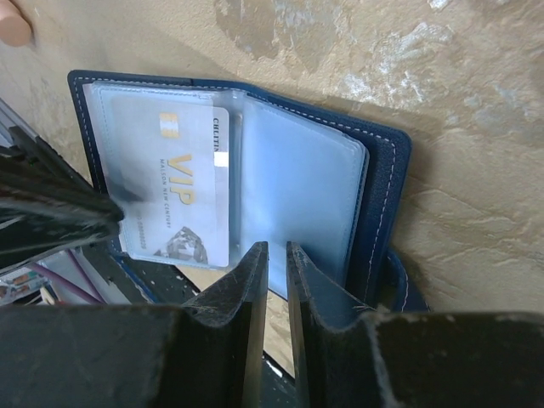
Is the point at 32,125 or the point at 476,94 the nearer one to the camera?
the point at 476,94

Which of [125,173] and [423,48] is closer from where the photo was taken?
[423,48]

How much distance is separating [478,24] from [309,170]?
0.06m

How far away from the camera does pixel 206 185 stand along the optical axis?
0.511ft

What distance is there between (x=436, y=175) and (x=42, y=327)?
0.10 m

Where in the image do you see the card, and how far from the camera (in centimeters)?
(170, 178), 15.9 centimeters

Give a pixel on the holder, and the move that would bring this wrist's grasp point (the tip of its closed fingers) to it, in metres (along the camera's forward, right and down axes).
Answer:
(383, 161), offset (-0.044, 0.035, -0.033)

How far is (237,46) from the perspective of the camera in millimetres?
138

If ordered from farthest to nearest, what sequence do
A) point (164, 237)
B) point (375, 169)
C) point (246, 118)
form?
1. point (164, 237)
2. point (246, 118)
3. point (375, 169)

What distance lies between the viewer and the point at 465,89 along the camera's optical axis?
9.0 cm

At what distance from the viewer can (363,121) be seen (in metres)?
0.11

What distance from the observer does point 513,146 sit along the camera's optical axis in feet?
0.29

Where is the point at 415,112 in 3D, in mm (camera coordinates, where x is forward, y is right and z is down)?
(101, 42, -29)

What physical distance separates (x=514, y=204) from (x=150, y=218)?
0.16m

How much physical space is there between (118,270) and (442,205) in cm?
32.8

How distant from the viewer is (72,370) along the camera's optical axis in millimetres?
30

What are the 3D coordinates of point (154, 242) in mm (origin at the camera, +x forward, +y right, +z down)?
(182, -68, 18)

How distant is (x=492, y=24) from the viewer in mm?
82

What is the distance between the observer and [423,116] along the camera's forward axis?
10.0 cm
